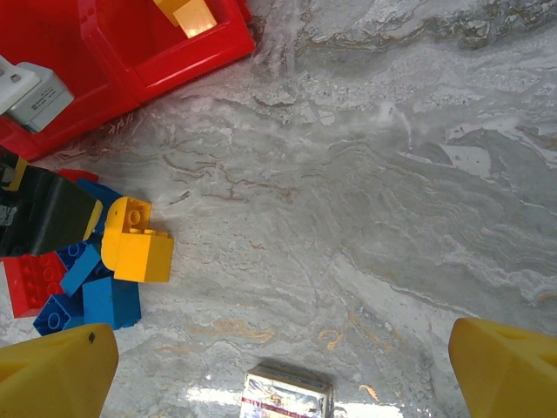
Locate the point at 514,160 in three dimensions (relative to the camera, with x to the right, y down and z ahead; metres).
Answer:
(0.158, -0.033, 0.226)

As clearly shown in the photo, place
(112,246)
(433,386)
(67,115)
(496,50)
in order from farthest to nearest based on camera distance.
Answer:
(67,115) → (112,246) → (496,50) → (433,386)

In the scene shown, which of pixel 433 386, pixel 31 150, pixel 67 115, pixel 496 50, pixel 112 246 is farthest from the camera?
pixel 31 150

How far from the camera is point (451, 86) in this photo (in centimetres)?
25.0

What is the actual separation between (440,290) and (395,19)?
21.5cm

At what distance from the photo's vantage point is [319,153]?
0.275 metres

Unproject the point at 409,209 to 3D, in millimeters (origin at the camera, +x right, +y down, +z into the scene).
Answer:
(93, 0, 243)

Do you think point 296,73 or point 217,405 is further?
point 296,73

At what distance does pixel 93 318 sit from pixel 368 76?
11.82 inches

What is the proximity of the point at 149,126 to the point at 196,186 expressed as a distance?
0.091 m

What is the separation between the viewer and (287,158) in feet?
0.930

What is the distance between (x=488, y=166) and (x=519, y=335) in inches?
7.30

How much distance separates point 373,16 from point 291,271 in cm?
22.2

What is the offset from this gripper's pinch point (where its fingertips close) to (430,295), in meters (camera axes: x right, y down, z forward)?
(0.100, 0.023, 0.135)

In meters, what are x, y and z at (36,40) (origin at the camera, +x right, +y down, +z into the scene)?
(-0.266, -0.185, 0.368)

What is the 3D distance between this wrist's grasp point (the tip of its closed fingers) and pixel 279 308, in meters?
0.173

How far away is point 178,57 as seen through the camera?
0.288m

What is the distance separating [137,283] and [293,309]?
0.149 m

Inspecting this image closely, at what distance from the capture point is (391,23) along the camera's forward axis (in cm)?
27.6

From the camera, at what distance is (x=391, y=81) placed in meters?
0.266

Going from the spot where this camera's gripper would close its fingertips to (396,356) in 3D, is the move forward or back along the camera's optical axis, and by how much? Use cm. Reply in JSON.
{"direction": "forward", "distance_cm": 13.4}

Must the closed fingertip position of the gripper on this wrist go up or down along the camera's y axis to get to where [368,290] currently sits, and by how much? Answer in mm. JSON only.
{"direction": "down", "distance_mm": 22}

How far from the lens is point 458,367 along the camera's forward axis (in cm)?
9.1

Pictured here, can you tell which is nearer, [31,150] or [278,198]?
[278,198]

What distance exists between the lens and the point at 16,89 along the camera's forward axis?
21.5cm

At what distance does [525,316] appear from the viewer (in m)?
0.208

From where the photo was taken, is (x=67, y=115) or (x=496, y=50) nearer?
(x=496, y=50)
